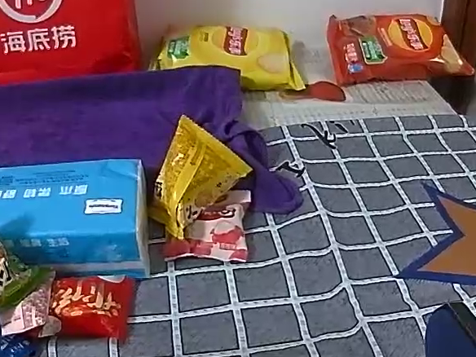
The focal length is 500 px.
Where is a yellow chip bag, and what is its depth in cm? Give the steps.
Location: (255, 51)
Endpoints: (159, 52), (292, 61)
Size in the image = √((292 - 159)² + (61 - 52)²) = 133 px
Actual size ≈ 16.6 cm
Distance from the camera = focal length · actual size / size in the image = 500 · 16.6 / 133 = 62.4 cm
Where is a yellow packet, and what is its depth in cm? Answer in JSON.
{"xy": [201, 169], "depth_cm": 38.2}
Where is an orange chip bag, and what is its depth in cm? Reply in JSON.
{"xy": [387, 44], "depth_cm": 63.6}
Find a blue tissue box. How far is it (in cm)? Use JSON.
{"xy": [74, 217], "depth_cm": 34.1}
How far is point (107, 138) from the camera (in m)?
0.52
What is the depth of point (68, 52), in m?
0.57
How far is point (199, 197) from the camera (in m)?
0.38
